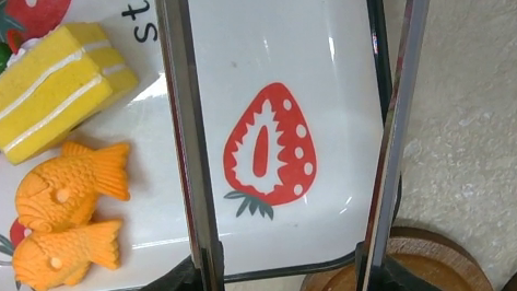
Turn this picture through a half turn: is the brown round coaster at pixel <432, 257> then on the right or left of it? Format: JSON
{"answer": "left"}
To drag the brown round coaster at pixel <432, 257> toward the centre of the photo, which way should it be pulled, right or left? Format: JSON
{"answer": "left"}
